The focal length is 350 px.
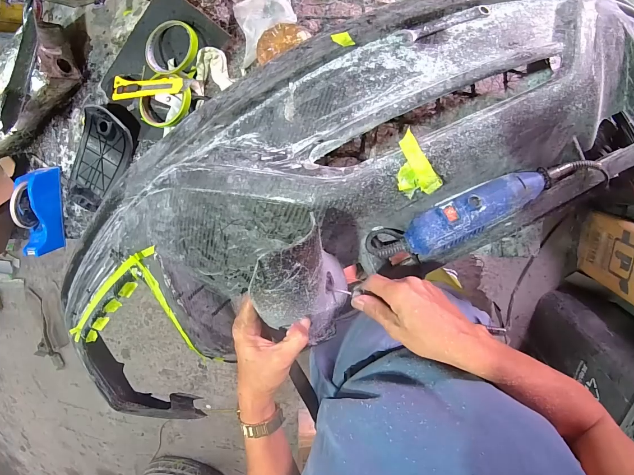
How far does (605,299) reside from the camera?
3.787 ft

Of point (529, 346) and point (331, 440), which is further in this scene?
point (529, 346)

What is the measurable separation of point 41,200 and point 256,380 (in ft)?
1.694

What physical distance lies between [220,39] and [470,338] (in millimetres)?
505

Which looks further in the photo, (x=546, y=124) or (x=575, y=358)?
(x=575, y=358)

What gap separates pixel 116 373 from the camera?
0.670 metres

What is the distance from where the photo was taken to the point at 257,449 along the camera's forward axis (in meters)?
0.331

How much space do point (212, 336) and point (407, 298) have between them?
0.896 ft

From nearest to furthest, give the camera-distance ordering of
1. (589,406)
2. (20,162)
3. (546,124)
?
(589,406) → (546,124) → (20,162)

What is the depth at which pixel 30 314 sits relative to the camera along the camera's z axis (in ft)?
4.832

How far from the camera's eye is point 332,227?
0.359m

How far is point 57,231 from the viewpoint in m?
0.537

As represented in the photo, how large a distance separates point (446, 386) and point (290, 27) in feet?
1.510

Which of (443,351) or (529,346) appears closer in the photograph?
(443,351)

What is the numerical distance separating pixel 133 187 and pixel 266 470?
40.0 cm

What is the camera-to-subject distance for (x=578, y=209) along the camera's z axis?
1316mm

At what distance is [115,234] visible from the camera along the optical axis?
0.410m

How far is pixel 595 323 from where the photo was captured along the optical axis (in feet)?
3.402

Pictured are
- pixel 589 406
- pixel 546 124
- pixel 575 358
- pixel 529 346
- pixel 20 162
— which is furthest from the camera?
pixel 529 346

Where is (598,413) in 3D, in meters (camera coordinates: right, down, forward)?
(0.311, 0.181, 0.242)

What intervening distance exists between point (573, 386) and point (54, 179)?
85.6cm

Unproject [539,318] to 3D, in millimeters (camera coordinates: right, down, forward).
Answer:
(1093, 370, 1390)

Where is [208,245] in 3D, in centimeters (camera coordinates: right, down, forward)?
(-13.3, 0.9, 40.9)
